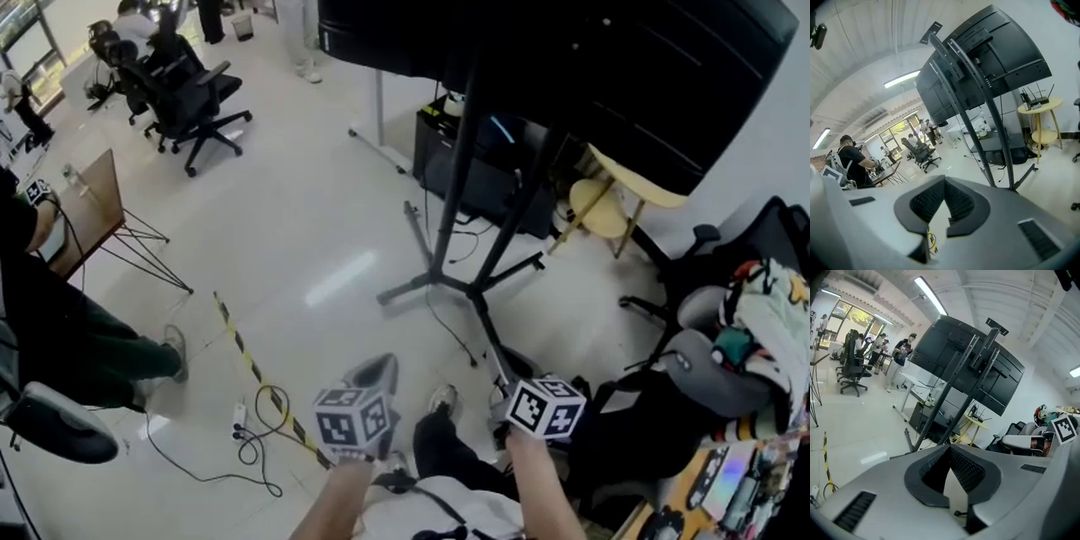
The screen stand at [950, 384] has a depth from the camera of 0.64 m.
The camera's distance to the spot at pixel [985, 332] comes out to 1.68 m.
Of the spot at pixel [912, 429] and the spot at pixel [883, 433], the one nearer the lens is the spot at pixel [883, 433].
